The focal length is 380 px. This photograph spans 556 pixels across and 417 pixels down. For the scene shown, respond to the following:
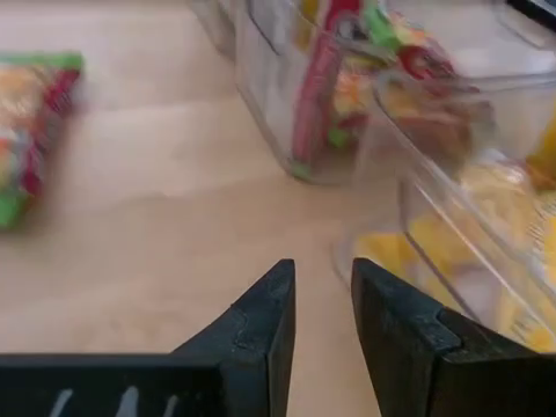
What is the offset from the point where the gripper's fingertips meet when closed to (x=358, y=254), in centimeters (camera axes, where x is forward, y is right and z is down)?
(10.8, 3.4, 0.6)

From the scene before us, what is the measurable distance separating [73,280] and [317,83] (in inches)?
6.47

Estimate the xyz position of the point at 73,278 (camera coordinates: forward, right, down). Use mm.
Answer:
(189, -102, 35)

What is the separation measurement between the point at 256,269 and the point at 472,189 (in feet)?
0.395

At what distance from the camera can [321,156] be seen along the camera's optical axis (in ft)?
0.835

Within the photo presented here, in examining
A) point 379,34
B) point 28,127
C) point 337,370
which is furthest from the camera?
point 379,34

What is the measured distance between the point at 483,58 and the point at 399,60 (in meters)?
0.271

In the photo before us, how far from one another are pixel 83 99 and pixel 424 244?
26.0 cm

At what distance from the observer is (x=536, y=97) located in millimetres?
410

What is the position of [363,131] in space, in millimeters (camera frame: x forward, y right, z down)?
(257, 59, -53)

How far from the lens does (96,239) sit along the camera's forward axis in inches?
8.11

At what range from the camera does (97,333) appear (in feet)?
0.572

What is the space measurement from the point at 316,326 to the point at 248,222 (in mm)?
74

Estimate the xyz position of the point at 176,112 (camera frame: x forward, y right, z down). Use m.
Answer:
(0.289, -0.077, -0.073)

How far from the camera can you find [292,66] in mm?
218

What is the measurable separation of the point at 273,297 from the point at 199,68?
302mm

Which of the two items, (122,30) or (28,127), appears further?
(122,30)

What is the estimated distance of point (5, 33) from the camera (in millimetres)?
319

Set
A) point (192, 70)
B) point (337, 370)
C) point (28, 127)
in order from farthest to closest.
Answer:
point (192, 70) → point (28, 127) → point (337, 370)

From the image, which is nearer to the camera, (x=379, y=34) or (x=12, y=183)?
(x=12, y=183)

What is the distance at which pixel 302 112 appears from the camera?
0.746 feet

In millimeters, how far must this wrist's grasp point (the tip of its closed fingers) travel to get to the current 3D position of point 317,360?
91

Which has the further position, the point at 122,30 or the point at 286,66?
the point at 122,30

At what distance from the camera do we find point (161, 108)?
0.289 m

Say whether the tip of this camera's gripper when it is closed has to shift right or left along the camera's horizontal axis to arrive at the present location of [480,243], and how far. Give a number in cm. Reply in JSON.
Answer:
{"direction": "right", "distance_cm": 7.5}

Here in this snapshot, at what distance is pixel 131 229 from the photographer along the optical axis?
0.214m

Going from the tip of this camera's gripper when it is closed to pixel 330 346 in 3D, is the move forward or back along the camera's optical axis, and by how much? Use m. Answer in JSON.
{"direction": "forward", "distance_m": 0.079}
